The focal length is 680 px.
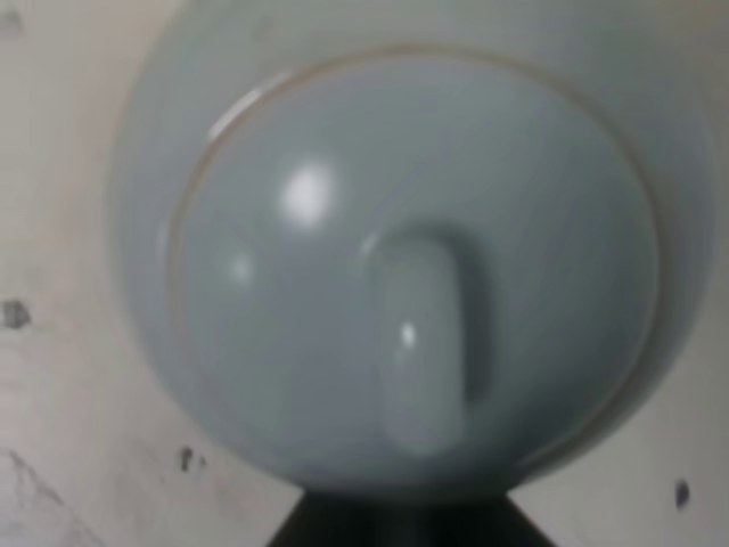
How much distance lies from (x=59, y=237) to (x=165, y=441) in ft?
0.277

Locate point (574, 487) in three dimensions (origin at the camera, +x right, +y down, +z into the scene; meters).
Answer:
(0.086, 0.085, 0.283)

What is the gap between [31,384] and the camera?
25.3cm

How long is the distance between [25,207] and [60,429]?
82 millimetres

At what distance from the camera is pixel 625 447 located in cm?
28.3

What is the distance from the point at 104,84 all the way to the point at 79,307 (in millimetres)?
80

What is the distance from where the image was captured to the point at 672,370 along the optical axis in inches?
11.08

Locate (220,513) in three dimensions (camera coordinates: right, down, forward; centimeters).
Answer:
(-5.5, 9.0, 26.7)

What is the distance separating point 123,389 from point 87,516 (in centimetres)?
5.0

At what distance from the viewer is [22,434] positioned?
0.254 m

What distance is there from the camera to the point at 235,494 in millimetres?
266

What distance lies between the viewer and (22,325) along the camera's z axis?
0.250 m

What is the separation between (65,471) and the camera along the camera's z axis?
0.258 m

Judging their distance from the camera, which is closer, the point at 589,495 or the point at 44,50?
the point at 44,50

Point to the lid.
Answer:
(416, 262)

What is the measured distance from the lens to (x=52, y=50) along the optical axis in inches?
9.48
